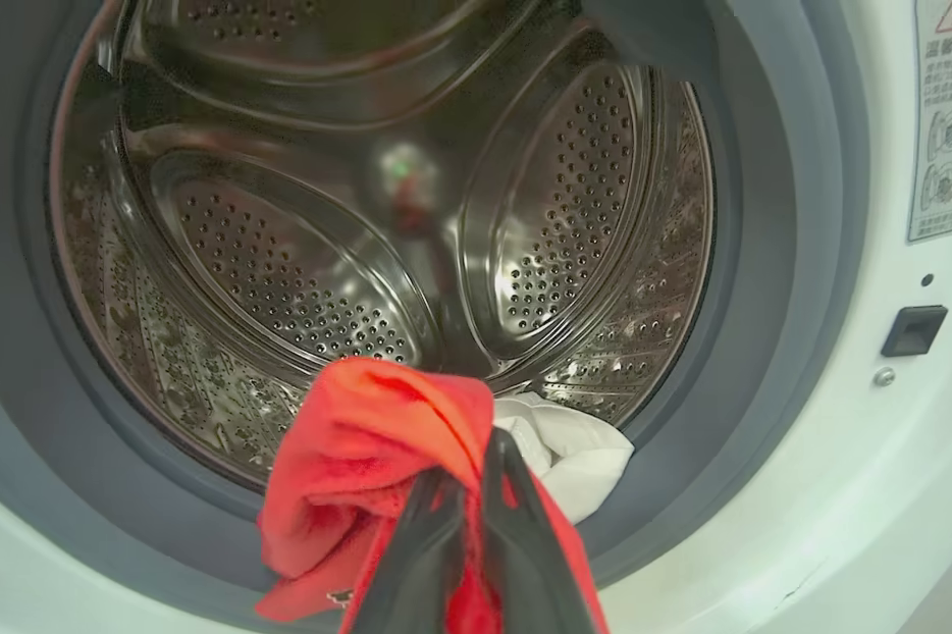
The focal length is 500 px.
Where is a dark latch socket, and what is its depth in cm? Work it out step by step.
Location: (915, 330)
Endpoints: (900, 356), (926, 305)
Apparent span = sqrt((926 - 900)**2 + (356 - 305)**2) = 57 px
Real span ~ 2.2 cm
Distance = focal length * real span / apparent span = 500 * 2.2 / 57 = 19.3 cm
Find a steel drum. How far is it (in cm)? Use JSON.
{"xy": [297, 256], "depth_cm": 49.6}
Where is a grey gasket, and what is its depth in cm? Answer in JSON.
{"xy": [753, 305], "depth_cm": 18.8}
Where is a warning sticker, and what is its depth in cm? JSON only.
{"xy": [948, 123], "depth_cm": 14.6}
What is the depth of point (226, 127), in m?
0.41
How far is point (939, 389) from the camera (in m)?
0.20
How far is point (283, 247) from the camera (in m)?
0.49
